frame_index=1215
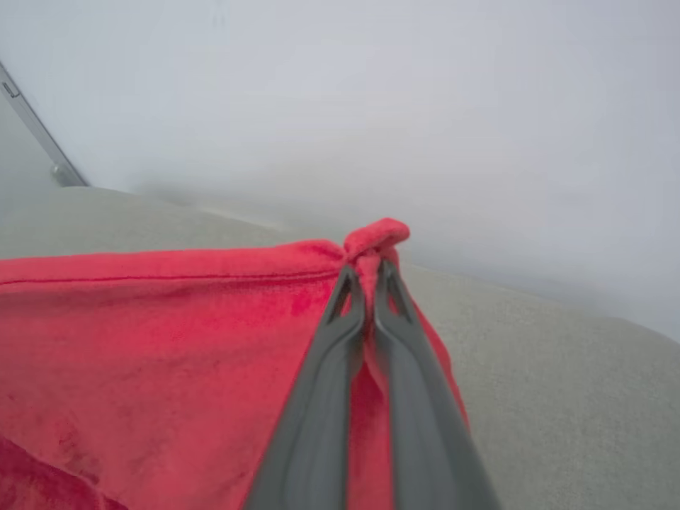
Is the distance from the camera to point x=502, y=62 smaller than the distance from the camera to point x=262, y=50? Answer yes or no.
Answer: yes
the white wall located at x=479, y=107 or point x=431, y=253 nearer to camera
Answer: white wall located at x=479, y=107
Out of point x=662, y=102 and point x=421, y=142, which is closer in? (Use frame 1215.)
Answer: point x=662, y=102
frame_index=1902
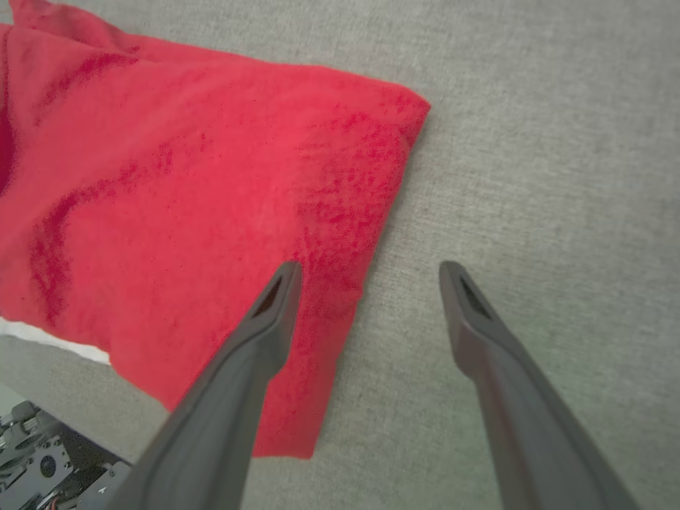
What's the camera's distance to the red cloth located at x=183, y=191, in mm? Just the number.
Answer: 151
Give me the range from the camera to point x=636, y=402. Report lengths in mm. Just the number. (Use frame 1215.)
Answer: 356
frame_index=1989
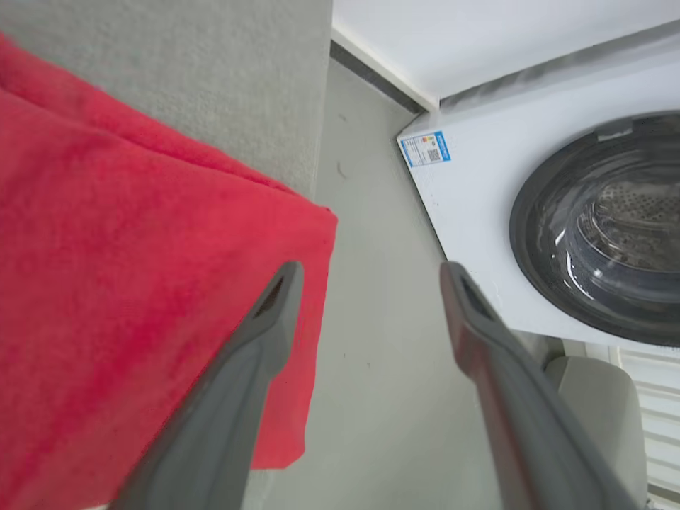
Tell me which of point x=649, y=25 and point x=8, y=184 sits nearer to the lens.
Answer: point x=8, y=184
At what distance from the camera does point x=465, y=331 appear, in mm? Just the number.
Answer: 82
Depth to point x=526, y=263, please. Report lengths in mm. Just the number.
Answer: 730
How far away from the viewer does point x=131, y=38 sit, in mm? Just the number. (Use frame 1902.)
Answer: 186
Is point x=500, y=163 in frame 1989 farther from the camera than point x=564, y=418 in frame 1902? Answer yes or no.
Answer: yes
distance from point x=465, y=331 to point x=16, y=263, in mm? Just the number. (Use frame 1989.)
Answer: 154
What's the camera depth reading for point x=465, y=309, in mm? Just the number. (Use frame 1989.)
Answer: 86
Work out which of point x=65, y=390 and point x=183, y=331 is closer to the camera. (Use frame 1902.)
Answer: point x=183, y=331
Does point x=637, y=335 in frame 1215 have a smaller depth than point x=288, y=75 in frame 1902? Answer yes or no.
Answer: no
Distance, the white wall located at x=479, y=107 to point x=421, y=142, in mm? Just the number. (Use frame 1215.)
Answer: 95
